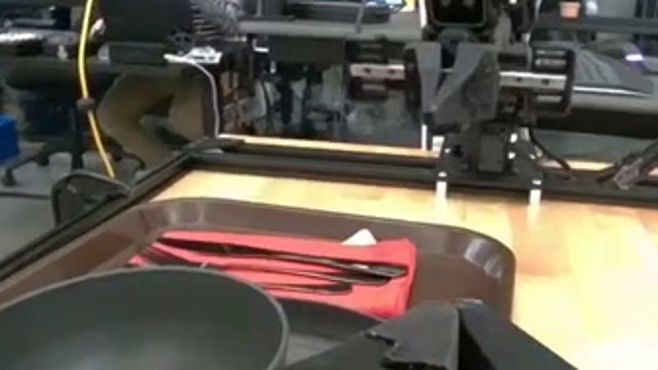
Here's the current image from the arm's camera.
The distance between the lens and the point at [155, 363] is 13.3 inches.
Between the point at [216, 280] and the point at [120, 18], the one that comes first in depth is the point at [216, 280].
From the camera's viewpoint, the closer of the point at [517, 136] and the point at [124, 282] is the point at [124, 282].
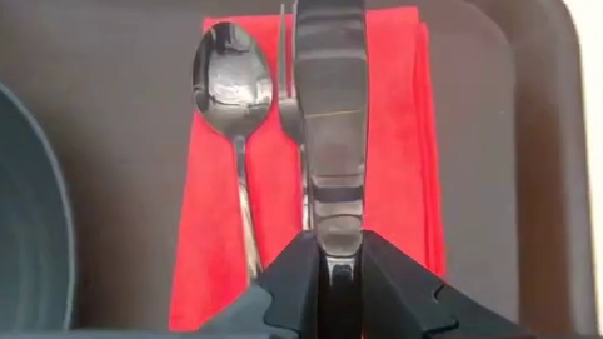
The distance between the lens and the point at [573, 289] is 6.0 inches.
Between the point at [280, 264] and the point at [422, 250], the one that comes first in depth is the point at [280, 264].
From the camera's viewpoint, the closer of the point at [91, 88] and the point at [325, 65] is the point at [325, 65].
